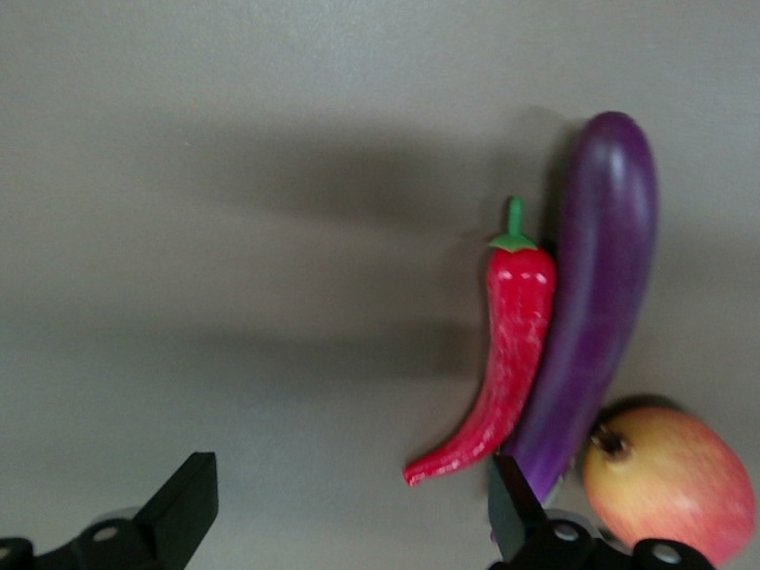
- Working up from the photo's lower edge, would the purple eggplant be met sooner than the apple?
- No.
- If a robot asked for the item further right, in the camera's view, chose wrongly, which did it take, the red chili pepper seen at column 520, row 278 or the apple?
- The red chili pepper.
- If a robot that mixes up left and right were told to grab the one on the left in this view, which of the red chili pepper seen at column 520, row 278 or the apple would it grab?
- The apple.
